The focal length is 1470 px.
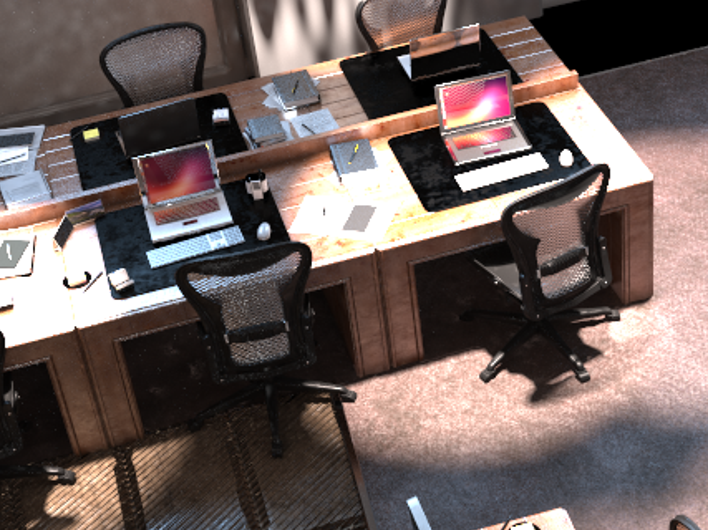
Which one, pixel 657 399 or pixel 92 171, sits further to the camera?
pixel 92 171

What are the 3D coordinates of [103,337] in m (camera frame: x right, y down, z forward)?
(-1.10, 0.31, 6.57)

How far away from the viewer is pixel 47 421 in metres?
7.14

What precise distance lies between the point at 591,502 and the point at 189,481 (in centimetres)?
179

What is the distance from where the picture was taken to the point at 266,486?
6644mm

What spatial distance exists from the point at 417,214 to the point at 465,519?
1.42m

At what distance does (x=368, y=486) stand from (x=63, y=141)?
253cm

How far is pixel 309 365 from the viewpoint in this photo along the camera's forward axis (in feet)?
21.7

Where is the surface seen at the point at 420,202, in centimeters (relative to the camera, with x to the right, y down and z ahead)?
(31, -29, 692)

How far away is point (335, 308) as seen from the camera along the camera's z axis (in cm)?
730

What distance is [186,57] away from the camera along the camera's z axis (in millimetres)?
8016

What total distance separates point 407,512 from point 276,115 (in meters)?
2.21

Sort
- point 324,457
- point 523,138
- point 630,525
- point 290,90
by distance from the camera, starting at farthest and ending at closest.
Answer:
point 290,90
point 523,138
point 324,457
point 630,525

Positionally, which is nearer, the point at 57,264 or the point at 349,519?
the point at 349,519

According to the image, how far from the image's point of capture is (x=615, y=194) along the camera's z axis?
688 cm

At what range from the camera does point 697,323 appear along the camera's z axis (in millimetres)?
7131

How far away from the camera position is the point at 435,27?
8.23 metres

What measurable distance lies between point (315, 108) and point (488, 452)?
212 cm

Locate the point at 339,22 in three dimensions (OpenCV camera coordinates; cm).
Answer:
(-9, -151, 905)

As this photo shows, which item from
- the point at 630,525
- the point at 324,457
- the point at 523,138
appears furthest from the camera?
the point at 523,138

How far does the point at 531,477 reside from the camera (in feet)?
21.3

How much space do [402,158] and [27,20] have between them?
9.56 feet

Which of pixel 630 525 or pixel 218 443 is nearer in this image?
pixel 630 525
